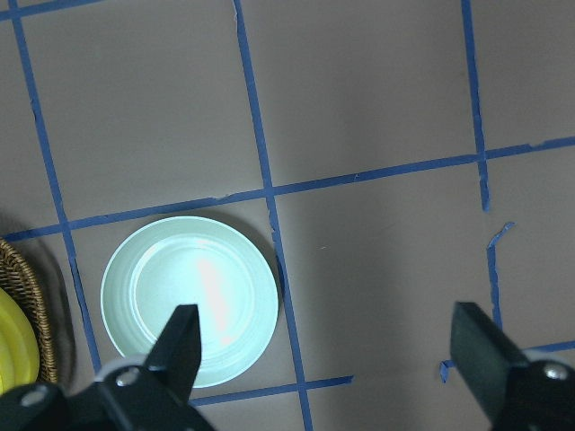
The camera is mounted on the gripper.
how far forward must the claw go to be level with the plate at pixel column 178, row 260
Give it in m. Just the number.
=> 0.307
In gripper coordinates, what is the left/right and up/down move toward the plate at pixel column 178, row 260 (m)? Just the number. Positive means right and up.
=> -0.151, -0.080
